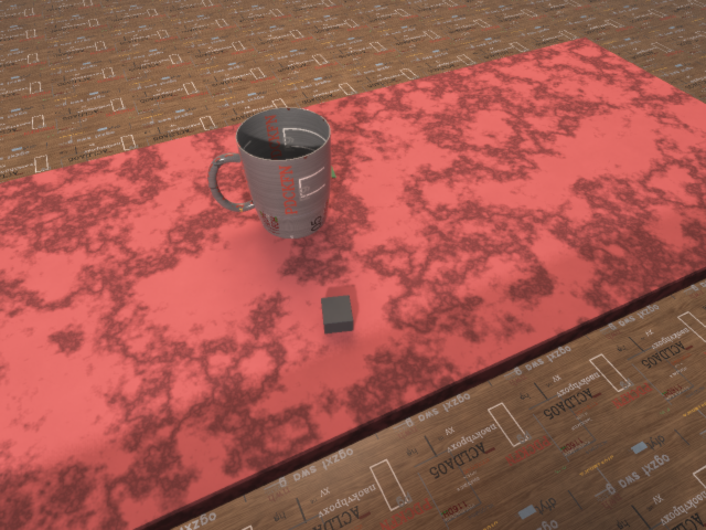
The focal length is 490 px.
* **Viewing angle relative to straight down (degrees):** 42°
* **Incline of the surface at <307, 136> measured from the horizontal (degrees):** 88°
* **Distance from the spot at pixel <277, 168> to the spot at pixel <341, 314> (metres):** 0.159 metres
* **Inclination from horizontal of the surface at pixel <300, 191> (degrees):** 88°
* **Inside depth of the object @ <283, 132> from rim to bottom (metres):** 0.111 metres
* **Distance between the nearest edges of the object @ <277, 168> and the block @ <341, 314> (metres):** 0.103 metres
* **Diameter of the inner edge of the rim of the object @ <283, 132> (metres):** 0.097 metres
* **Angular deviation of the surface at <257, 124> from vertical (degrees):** 0°
